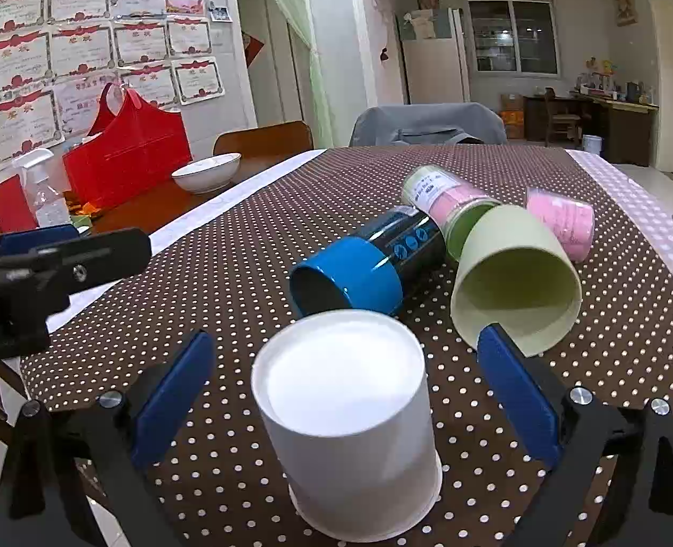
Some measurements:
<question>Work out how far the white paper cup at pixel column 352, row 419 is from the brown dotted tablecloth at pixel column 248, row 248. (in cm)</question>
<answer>31.9</answer>
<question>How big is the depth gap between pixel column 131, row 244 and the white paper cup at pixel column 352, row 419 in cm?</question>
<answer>2.8</answer>
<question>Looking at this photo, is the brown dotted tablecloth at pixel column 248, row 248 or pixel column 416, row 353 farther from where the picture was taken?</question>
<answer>brown dotted tablecloth at pixel column 248, row 248</answer>
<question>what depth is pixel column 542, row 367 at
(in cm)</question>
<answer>8.1</answer>
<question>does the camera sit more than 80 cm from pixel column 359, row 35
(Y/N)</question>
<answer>Y</answer>
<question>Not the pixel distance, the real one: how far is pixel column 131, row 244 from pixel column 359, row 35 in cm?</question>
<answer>248.5</answer>
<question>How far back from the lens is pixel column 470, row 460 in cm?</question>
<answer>13.2</answer>
